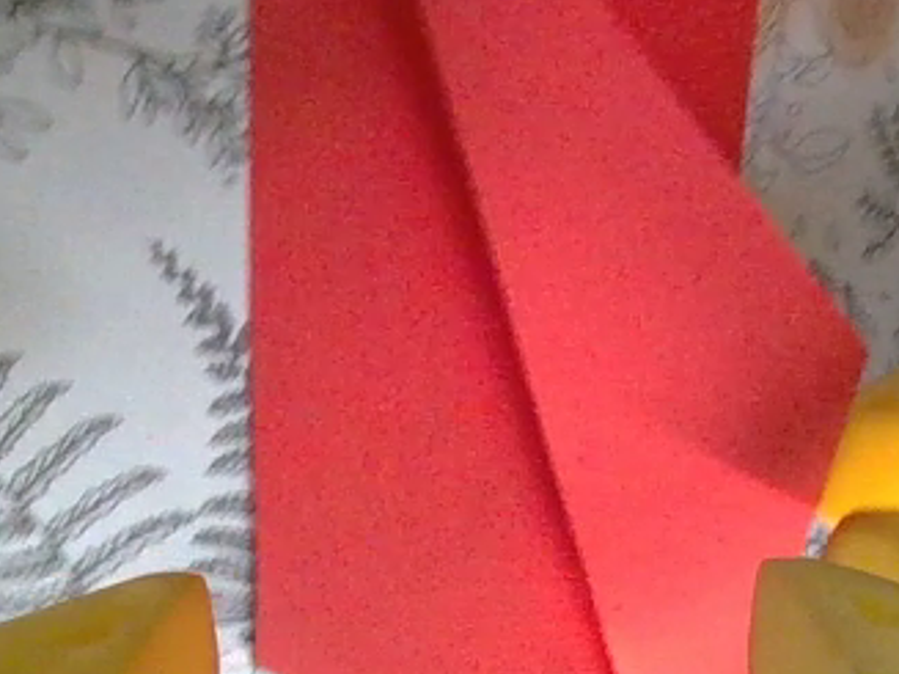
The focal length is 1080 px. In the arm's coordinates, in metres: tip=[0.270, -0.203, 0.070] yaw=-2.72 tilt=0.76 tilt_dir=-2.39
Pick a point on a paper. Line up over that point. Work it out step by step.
Paper: at (482, 392)
Where the gripper would land: (191, 435)
Offset right in the picture ≈ 0.042 m
Offset up in the picture ≈ -0.004 m
Picture right, in the arm's axes = (cos(yaw), sin(yaw)) = (cos(-2.72), sin(-2.72)) = (-0.912, -0.409)
Picture up, in the arm's axes = (-sin(yaw), cos(yaw)) = (0.409, -0.912)
Move = offset right · picture right + offset up · picture up = 0.042 · (-0.912, -0.409) + (-0.004) · (0.409, -0.912) = (-0.040, -0.014) m
Goal = tip + move = (0.270, -0.203) + (-0.040, -0.014) = (0.230, -0.217) m
Length of the move = √((-0.040)² + (-0.014)²) = 0.042 m
Lined up before moving (within 0.02 m)? 0.042 ≥ 0.02, so no
